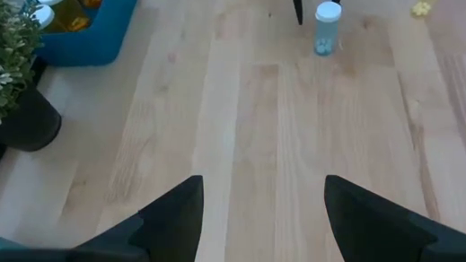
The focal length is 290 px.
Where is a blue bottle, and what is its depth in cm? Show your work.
Pixel: (329, 10)
Edge pixels: (321, 56), (330, 2)
Apparent span = √((330 - 321)² + (56 - 2)²) = 55 px
Actual span ≈ 6.5 cm
Distance = focal length · actual span / apparent span = 290 · 6.5 / 55 = 34.3 cm
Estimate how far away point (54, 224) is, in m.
0.314
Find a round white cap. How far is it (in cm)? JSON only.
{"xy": [46, 16], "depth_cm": 37.4}
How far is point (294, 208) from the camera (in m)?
0.286
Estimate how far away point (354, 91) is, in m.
0.337
